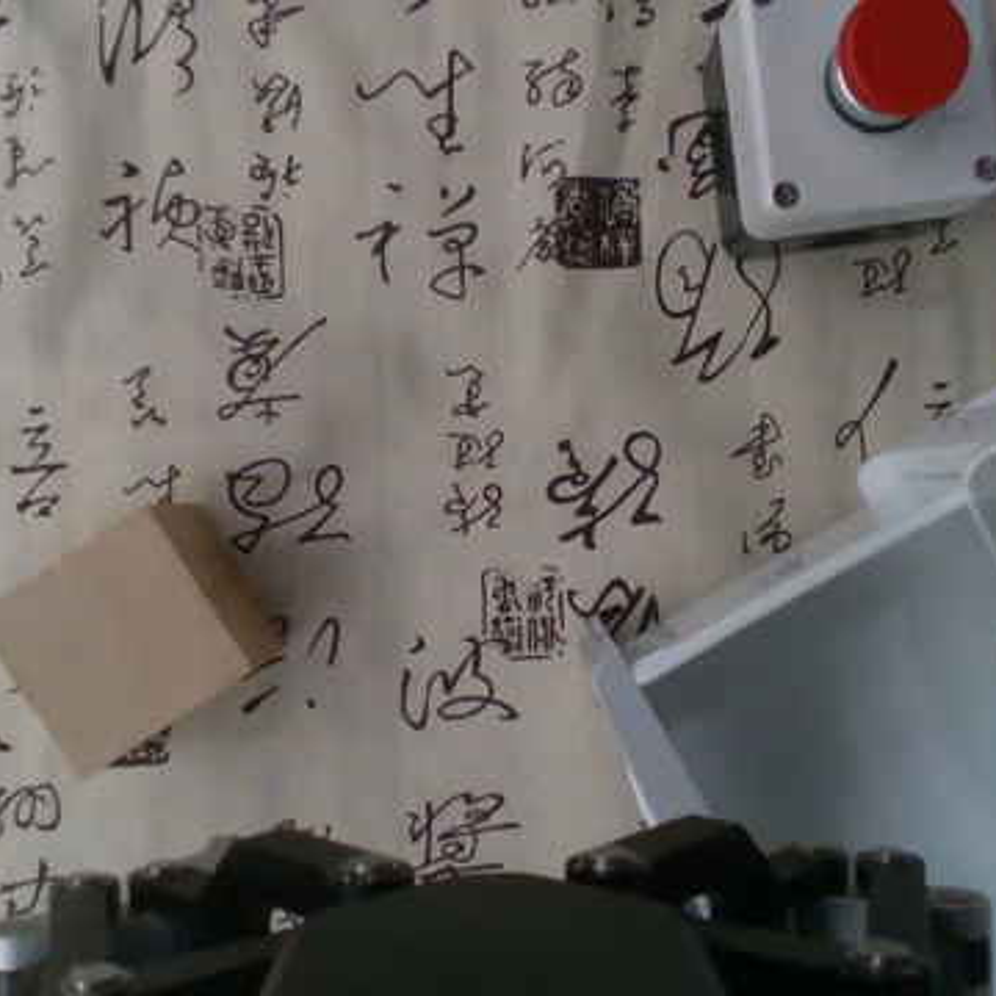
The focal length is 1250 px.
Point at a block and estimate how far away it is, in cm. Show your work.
Location: (131, 632)
Edges: (25, 699), (235, 565)
Apparent size = √((235 − 25)² + (699 − 565)²) = 249 px
Physical size ≈ 7.0 cm
Distance from the camera = focal length × physical size ÷ apparent size = 1250 × 7.0 ÷ 249 = 35.1 cm
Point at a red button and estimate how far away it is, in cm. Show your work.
Location: (906, 78)
Edges: (839, 59), (969, 59)
Apparent size = 969 − 839 = 130 px
Physical size ≈ 3.2 cm
Distance from the camera = focal length × physical size ÷ apparent size = 1250 × 3.2 ÷ 130 = 30.8 cm
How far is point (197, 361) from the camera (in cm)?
39.4
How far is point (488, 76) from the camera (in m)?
0.399
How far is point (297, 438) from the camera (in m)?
0.396
